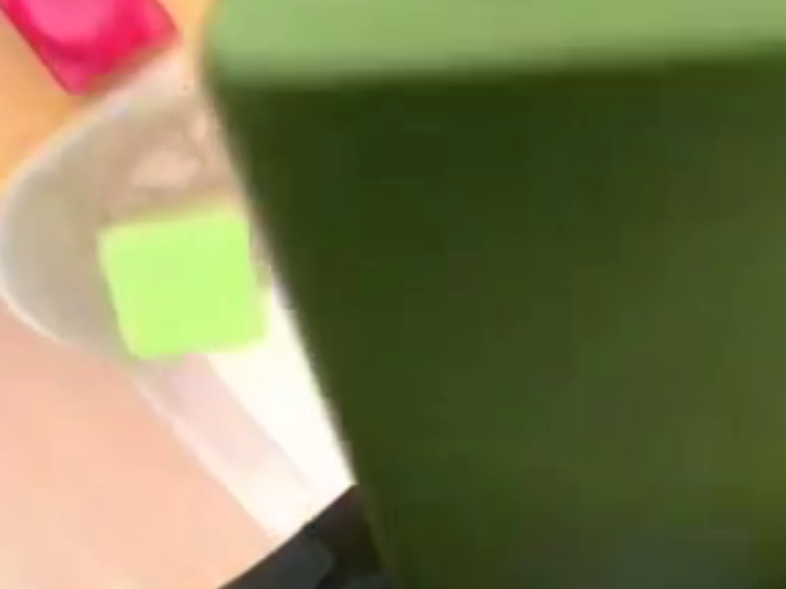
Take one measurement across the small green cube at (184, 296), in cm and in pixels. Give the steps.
True size ≈ 3.0 cm
Edges: (168, 215), (196, 352)
Size in the image = √((196 - 168)² + (352 - 215)²) = 140 px
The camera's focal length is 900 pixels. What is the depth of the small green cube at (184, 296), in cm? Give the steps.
Distance from the camera = focal length × true size / size in the image = 900 × 3.0 / 140 = 19.3 cm
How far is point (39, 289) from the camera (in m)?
0.180
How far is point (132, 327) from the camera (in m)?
0.187
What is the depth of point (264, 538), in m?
0.269
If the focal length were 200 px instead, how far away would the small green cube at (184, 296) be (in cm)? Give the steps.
Distance from the camera = focal length × true size / size in the image = 200 × 3.0 / 140 = 4.3 cm
